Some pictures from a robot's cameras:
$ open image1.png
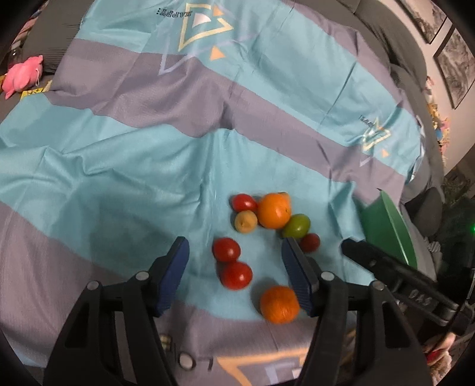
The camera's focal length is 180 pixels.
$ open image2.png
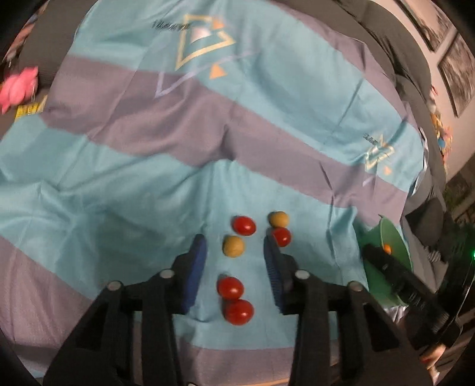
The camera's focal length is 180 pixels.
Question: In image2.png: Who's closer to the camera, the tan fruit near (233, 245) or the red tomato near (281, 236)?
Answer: The tan fruit

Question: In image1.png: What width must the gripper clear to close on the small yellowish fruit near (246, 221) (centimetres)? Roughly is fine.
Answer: 3 cm

